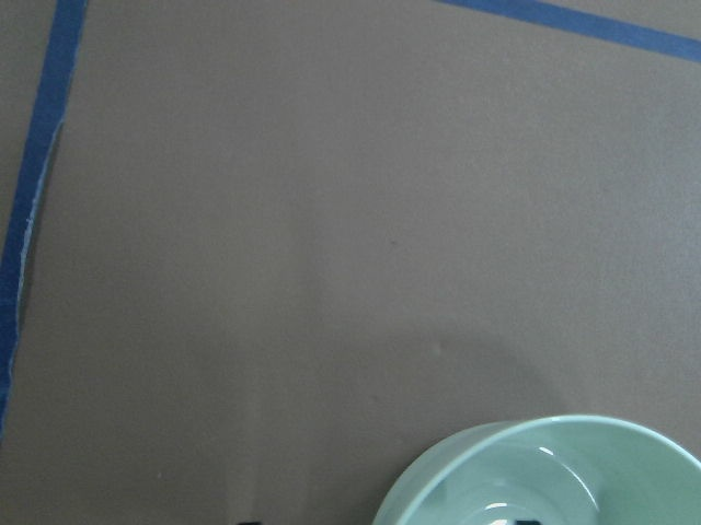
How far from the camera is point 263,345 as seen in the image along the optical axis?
0.172 m

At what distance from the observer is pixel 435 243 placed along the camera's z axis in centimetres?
18.6

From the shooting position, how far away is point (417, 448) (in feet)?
0.581

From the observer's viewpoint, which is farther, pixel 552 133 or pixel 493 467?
pixel 552 133

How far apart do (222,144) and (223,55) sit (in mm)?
32

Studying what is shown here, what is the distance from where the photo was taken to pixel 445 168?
0.189 m

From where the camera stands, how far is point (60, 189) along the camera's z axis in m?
0.165

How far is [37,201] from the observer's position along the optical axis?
16.4 cm

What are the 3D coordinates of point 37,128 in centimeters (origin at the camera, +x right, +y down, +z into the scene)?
(-10.2, -4.5, 16.6)

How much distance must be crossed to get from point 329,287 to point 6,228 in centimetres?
10.5

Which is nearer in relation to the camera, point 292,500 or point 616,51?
point 292,500

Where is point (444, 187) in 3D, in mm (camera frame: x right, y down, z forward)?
(34, -29, 188)

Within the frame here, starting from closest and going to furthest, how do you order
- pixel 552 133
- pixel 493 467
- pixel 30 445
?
1. pixel 30 445
2. pixel 493 467
3. pixel 552 133

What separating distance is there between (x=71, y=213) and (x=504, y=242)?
15.0cm

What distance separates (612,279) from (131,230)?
0.579 feet

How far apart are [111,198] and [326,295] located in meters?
0.078

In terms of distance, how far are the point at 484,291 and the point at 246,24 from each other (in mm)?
129

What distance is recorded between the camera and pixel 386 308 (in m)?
0.180

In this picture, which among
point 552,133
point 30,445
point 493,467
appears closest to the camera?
point 30,445

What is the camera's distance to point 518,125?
0.643 ft

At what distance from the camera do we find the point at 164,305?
6.58 inches

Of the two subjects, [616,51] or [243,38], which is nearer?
[243,38]

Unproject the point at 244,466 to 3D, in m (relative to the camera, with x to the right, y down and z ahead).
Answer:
(-0.035, 0.066, 0.167)
